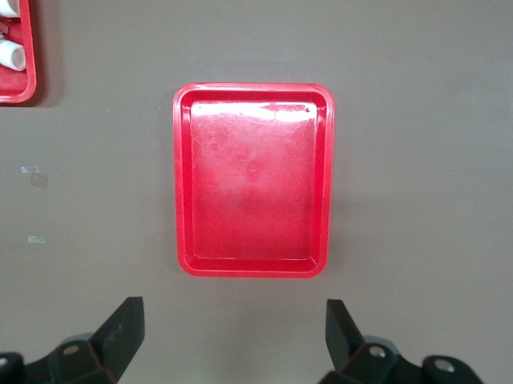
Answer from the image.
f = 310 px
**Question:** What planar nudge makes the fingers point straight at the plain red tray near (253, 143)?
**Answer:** Right: 0.6 centimeters / up: 10.2 centimeters.

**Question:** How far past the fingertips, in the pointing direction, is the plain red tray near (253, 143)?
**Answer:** ~39.4 centimeters.

